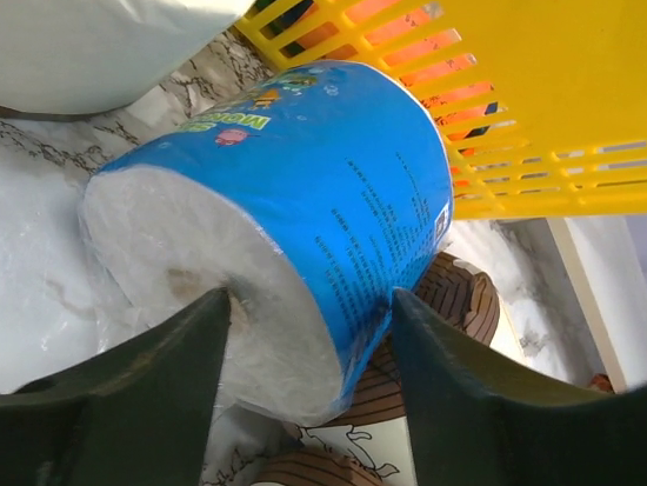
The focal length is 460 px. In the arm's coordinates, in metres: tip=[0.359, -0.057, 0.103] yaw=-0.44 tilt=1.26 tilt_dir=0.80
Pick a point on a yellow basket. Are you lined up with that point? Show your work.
Yellow basket: pixel (580, 45)
Going straight down, the gripper lands at: (309, 302)
Offset right in the image ≈ 0.083 m
Offset up in the image ≈ 0.104 m
Image right, in the arm's axes = (cos(yaw), sin(yaw)) = (cos(-0.44), sin(-0.44)) = (0.905, -0.426)
Image up, in the arm's axes = (-sin(yaw), cos(yaw)) = (0.426, 0.905)
Move = offset right * image right + offset up * image up = 0.083 * (0.905, -0.426) + 0.104 * (0.426, 0.905) = (0.119, 0.059) m
New position = tip + move = (0.359, -0.057) + (0.119, 0.059) = (0.478, 0.002) m
Distance to move = sqrt(0.119^2 + 0.059^2) = 0.133 m
Lined up (within 0.02 m)? 0.133 >= 0.02, so no
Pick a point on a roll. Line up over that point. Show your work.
Roll: pixel (300, 197)
Going straight down, the gripper lands at: (309, 302)
Offset right in the image ≈ -0.023 m
Offset up in the image ≈ 0.025 m
Image right, in the arm's axes = (cos(yaw), sin(yaw)) = (cos(-0.44), sin(-0.44)) = (0.905, -0.426)
Image up, in the arm's axes = (-sin(yaw), cos(yaw)) = (0.426, 0.905)
Move = offset right * image right + offset up * image up = -0.023 * (0.905, -0.426) + 0.025 * (0.426, 0.905) = (-0.010, 0.032) m
New position = tip + move = (0.359, -0.057) + (-0.010, 0.032) = (0.349, -0.025) m
Distance to move = sqrt((-0.010)^2 + 0.032^2) = 0.034 m
Lined up before moving (within 0.02 m)? 0.034 >= 0.02, so no
